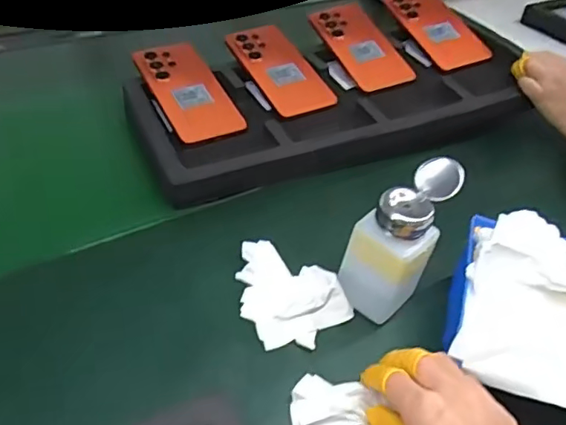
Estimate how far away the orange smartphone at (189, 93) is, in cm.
61.7
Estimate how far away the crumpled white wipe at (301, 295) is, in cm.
43.6
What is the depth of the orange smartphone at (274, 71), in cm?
66.0
